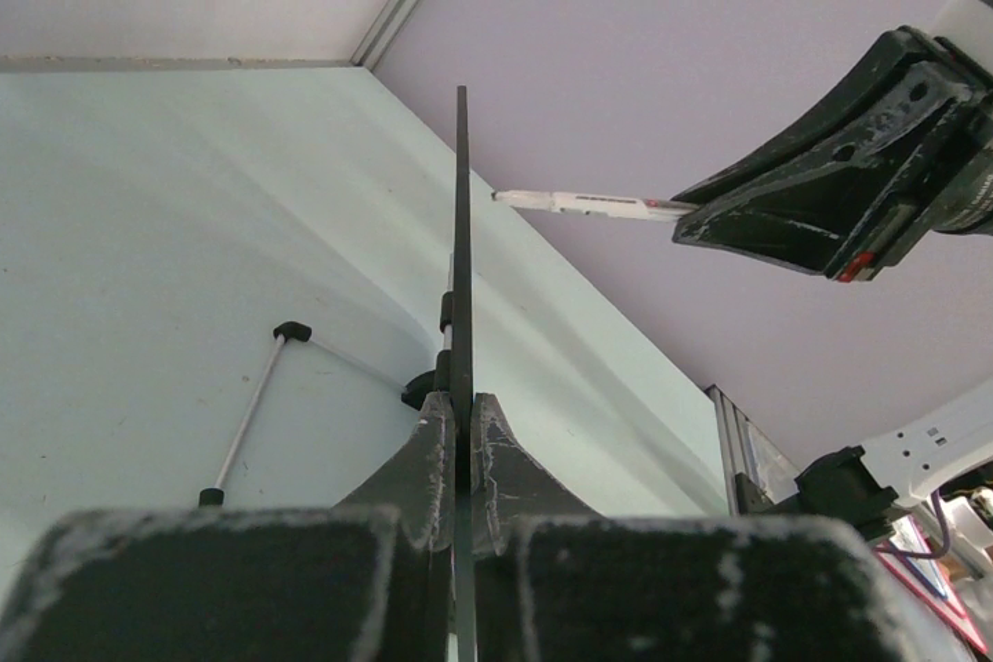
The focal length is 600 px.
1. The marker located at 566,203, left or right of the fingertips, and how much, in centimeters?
4.7cm right or so.
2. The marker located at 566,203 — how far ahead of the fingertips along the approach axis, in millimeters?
Close to 154mm.
